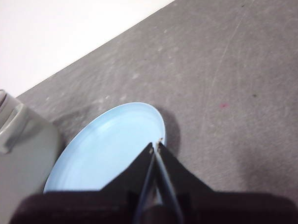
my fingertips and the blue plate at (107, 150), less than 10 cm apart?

No

